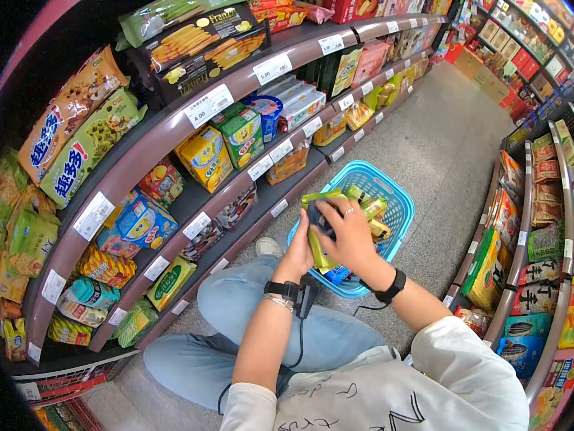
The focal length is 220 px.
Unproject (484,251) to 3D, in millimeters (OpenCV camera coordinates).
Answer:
(929, 175, 731)

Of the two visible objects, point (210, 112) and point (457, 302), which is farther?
point (457, 302)

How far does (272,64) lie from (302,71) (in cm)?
37.2

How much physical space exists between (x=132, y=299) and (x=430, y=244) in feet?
4.121

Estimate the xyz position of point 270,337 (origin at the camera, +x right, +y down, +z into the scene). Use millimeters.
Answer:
(-30, 198, 323)

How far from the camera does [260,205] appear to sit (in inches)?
33.21

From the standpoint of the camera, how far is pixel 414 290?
12.57 inches

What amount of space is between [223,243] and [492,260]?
47.62 inches

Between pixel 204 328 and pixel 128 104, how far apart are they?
86.7 centimetres

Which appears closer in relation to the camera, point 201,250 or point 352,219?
point 352,219

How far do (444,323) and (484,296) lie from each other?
742mm

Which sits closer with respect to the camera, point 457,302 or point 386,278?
point 386,278

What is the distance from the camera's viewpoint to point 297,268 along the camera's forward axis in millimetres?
403

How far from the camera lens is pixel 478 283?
2.163 feet

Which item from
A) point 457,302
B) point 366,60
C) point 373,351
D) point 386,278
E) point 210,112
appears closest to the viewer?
point 210,112

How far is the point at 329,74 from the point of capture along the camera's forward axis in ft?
1.868

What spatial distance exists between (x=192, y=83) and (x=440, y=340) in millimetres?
518

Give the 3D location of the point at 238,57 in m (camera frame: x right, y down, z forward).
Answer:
(-0.082, -0.245, 0.276)

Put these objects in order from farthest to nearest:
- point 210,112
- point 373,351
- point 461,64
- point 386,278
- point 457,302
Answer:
point 461,64, point 457,302, point 373,351, point 386,278, point 210,112

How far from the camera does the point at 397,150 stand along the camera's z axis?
1.123 metres

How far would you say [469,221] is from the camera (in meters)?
1.003

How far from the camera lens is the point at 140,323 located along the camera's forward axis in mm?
627

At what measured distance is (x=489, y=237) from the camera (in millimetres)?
759
